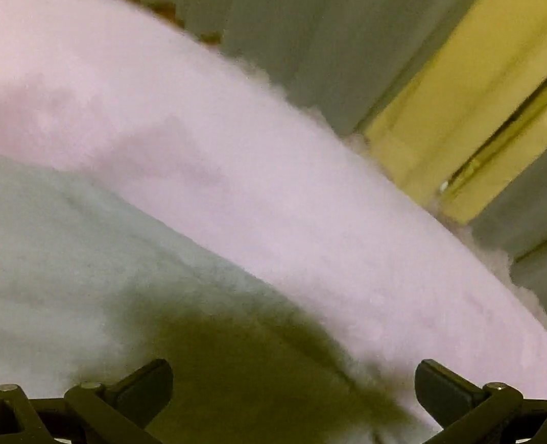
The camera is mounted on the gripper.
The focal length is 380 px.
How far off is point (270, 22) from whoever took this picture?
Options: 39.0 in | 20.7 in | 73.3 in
39.0 in
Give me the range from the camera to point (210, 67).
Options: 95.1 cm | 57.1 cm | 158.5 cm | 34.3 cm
34.3 cm
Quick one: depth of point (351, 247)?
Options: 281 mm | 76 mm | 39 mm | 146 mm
281 mm
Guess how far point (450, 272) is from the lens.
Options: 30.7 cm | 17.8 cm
30.7 cm
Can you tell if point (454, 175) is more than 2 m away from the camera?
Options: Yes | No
No
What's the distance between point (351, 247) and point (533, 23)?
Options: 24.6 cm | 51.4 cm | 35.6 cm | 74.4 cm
74.4 cm
